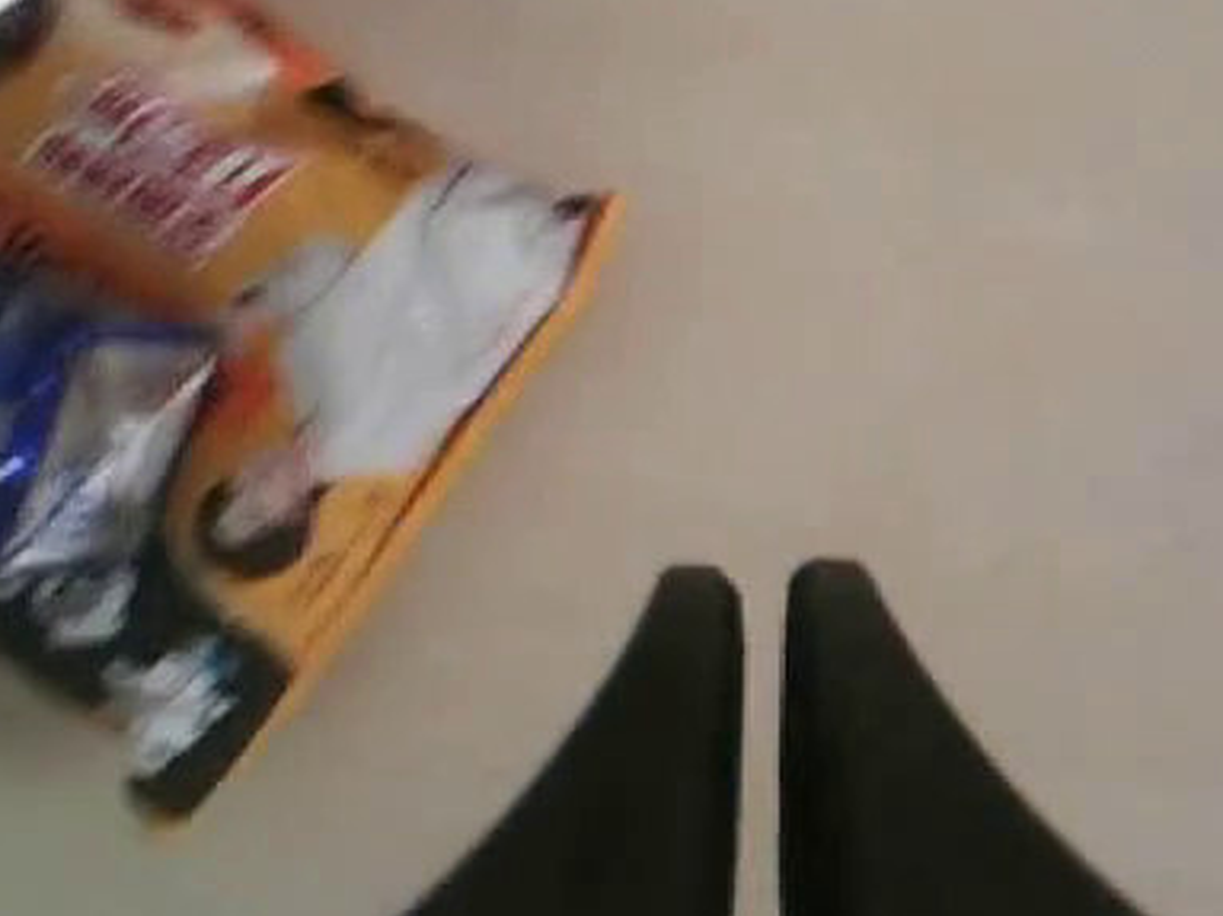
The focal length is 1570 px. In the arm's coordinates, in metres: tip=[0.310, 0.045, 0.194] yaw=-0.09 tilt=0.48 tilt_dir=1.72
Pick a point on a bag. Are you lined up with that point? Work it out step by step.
Bag: at (304, 352)
Going straight down, the gripper lands at: (870, 526)
Gap right in the image ≈ -0.103 m
Gap up in the image ≈ 0.032 m
Image right, in the arm's axes = (cos(yaw), sin(yaw)) = (cos(-0.09), sin(-0.09)) = (0.996, -0.090)
Image up, in the arm's axes = (-sin(yaw), cos(yaw)) = (0.090, 0.996)
Move = gap right × image right + gap up × image up = -0.103 × (0.996, -0.090) + 0.032 × (0.090, 0.996) = (-0.100, 0.041) m
Target = tip + move = (0.310, 0.045) + (-0.100, 0.041) = (0.210, 0.086) m
Length of the move = √((-0.100)² + 0.041²) = 0.108 m
Lined up (within 0.02 m)? 0.108 ≥ 0.02, so no
